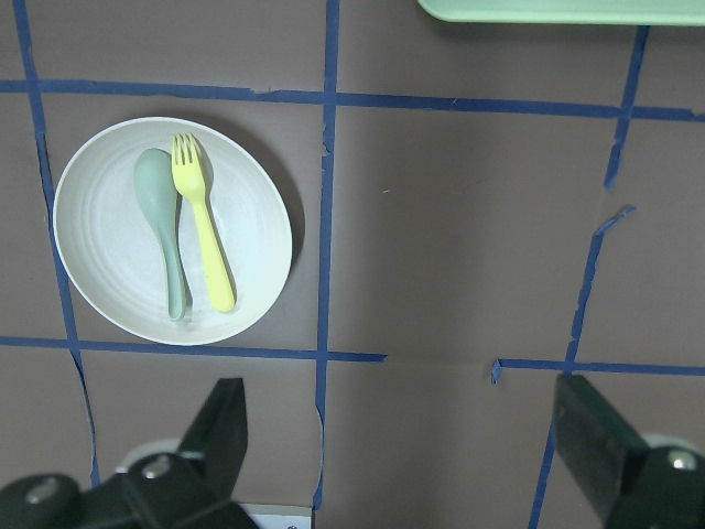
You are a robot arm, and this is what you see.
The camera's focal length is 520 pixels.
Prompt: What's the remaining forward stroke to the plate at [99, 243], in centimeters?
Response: Approx. 28.7 cm.

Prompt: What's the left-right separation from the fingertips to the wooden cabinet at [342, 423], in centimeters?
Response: I don't see the wooden cabinet anywhere in the frame.

